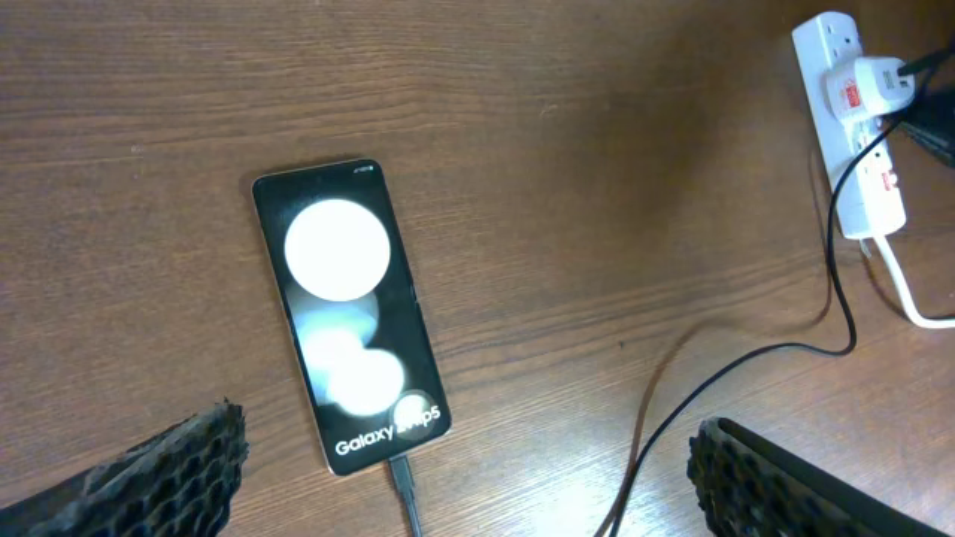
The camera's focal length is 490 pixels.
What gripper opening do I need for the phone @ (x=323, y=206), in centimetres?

7 cm

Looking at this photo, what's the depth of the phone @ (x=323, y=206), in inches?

11 in

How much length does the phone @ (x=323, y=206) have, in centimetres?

17 cm

